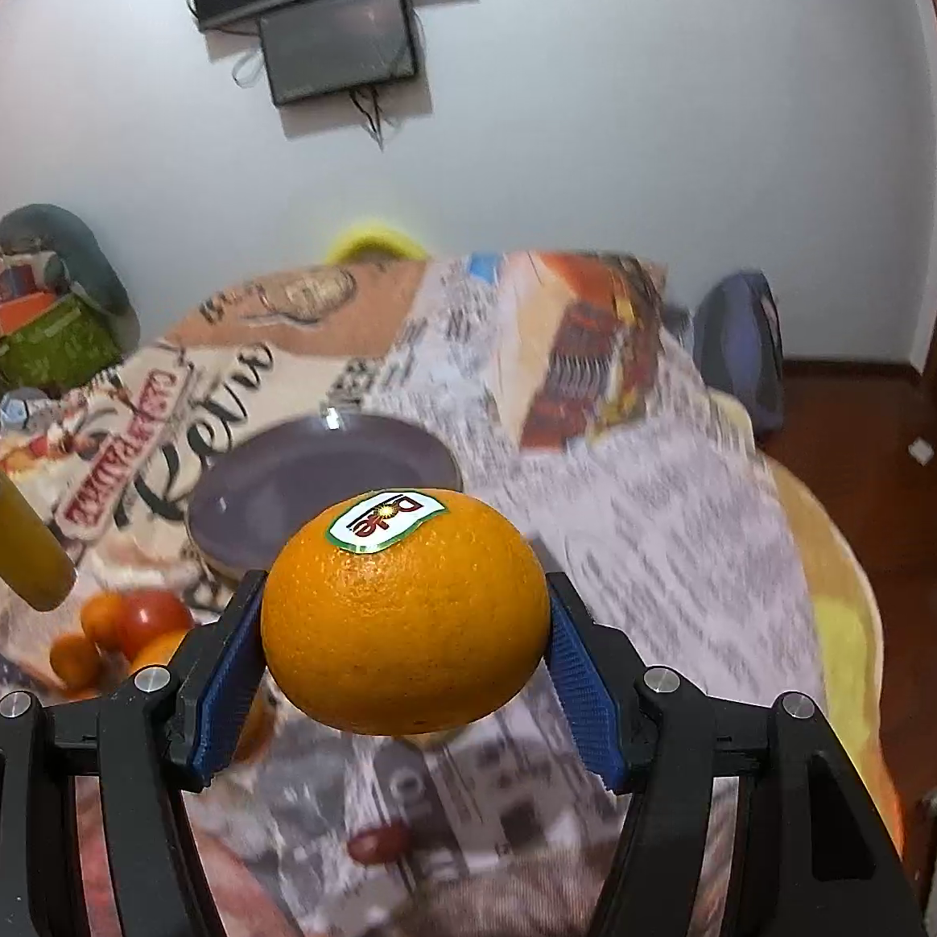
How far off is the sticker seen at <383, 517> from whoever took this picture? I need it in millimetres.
91 millimetres
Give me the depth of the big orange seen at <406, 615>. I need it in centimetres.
8.1 centimetres
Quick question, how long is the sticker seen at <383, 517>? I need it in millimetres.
19 millimetres
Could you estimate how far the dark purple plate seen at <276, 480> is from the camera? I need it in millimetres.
377 millimetres
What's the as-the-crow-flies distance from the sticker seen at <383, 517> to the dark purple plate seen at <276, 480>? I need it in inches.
11.9 inches
